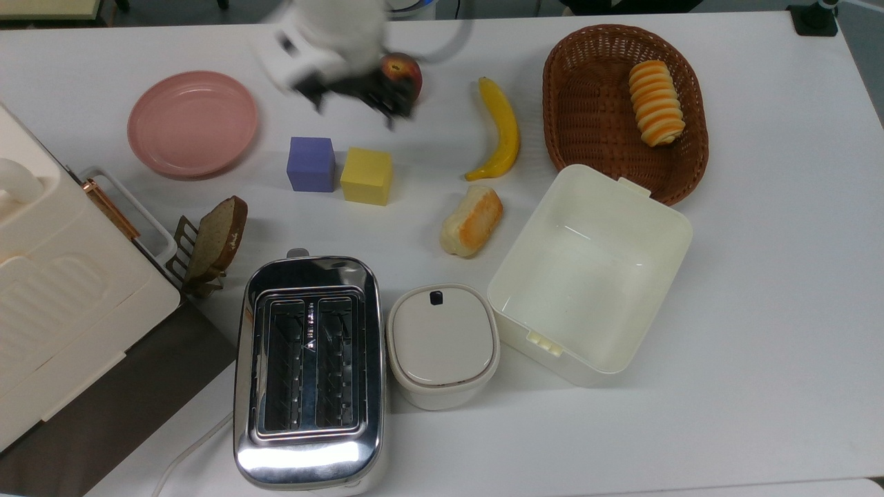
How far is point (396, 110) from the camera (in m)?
0.73
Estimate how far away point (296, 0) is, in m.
0.52
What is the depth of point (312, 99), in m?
0.74
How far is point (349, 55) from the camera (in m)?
0.58
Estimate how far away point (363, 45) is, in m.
0.57
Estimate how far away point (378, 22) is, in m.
0.57
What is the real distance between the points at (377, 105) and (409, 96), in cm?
3.8
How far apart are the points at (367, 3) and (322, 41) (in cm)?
6.1
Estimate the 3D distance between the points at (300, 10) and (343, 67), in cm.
7.4
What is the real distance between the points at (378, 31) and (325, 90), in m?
0.15
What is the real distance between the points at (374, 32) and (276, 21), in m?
0.09
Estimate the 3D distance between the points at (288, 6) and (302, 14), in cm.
4.7
